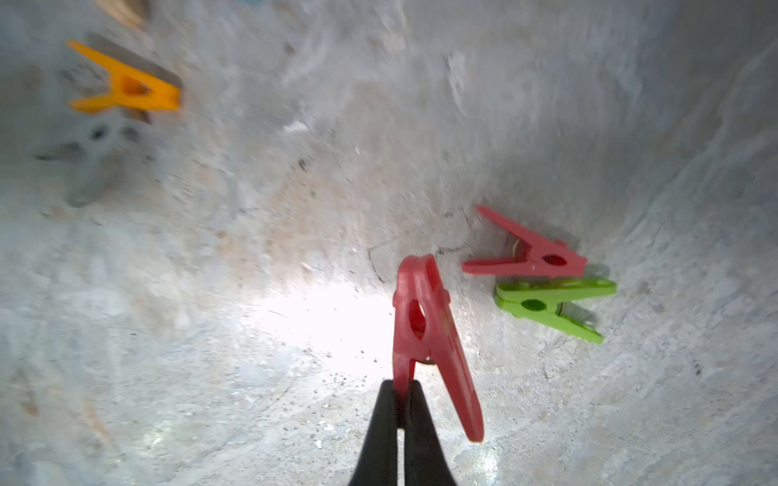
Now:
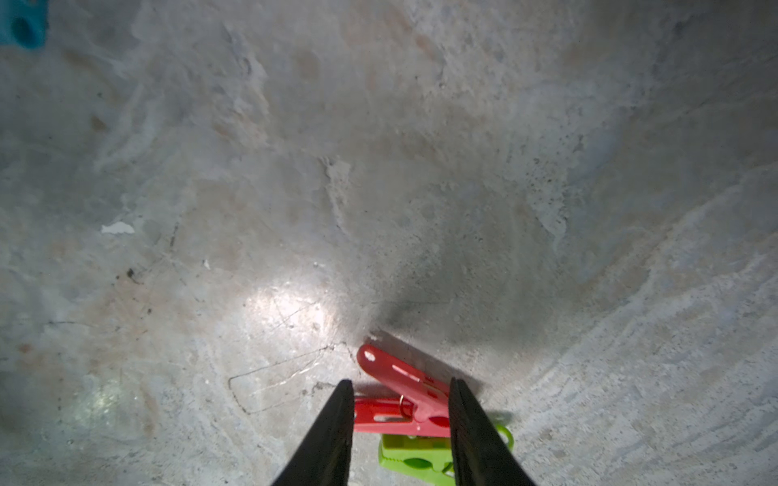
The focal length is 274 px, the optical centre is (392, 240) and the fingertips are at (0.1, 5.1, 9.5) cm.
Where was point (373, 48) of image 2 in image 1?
out of view
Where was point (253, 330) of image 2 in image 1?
[390, 204]
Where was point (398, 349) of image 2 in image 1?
[506, 210]
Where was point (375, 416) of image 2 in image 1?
[492, 264]
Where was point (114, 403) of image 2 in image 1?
[280, 279]
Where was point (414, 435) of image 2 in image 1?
[529, 275]
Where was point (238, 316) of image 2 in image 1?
[378, 192]
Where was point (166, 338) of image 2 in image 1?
[323, 216]
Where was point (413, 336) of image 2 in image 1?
[518, 197]
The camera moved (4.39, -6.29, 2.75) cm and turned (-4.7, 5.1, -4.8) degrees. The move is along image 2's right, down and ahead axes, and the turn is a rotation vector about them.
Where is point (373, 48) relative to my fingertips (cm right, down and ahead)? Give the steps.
Same point in image 1: out of view, so can't triangulate
Depth by eye: about 8.6 cm
Right of the camera: about -0.6 cm
Down from the camera: about -5.6 cm
From the fingertips = (right, down, depth) - fingertips = (-0.6, -5.6, 8.6) - (0.1, 5.1, 9.5) = (-0.7, -10.7, -0.9) cm
Between the fingers? no
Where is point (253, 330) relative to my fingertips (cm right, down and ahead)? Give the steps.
Same point in image 1: (390, 204)
Lens distortion: small
Without the rotation = (390, 204) rotated by (4.7, -5.1, 4.8) degrees = (369, 180)
Parallax in y = 180 - 330 = -150 px
Pixels from centre = 180 - 240 = -60 px
Depth = (focal length * move down - pixels from centre * move ahead) / parallax = (274 * (-6.29) - (-60) * 2.75) / (-150) = (-1723.46 - (-165)) / (-150) = -1558.46 / (-150) = 10.4 cm
Right of the camera: about -5.3 cm
Down from the camera: about 3.2 cm
From the fingertips = (right, down, depth) - fingertips = (-5.3, 3.2, 10.4) - (0.1, 5.1, 9.5) = (-5.4, -1.9, 0.9) cm
Between the fingers? no
